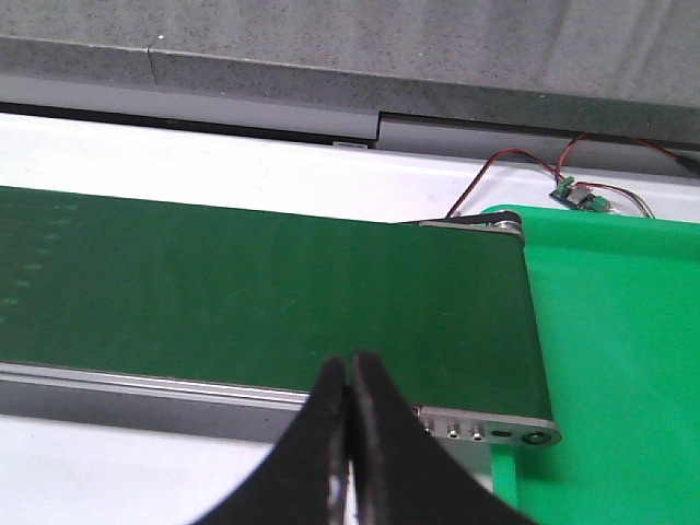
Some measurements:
At what distance from the camera does the spot at pixel [63, 65] appear? Measure in cm. Roughly is fine. Say it as you would aloud.
fifty-three centimetres
depth of the spot at pixel [127, 351]
Measure in cm. Roughly is fine. Say it as you would aloud.
thirty-two centimetres
Compared with the spot at pixel [135, 313], is the spot at pixel [416, 154] closer to the camera? (yes/no)
no
Can you estimate how far the spot at pixel [127, 351] is from the spot at pixel [135, 313]? Measure in cm. Roughly is fine. Say it as you would aloud.
three centimetres
From the camera, how far is the spot at pixel [433, 60]? Measure in cm. Roughly is fine. Say it as you would aloud.
fifty-three centimetres
